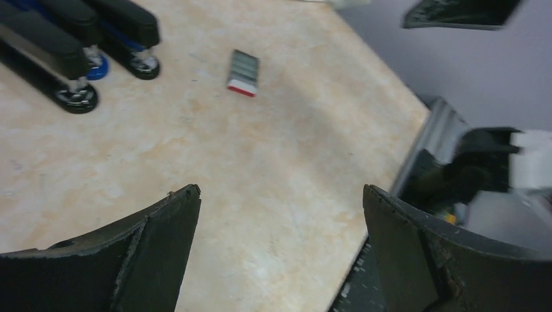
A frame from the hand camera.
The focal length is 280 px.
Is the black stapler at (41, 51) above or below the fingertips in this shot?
Above.
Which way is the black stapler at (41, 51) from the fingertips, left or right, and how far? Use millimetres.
Left by 195 millimetres.
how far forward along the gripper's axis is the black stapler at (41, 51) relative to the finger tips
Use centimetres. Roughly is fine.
Around 13 centimetres.
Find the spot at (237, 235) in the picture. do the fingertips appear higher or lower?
Higher.
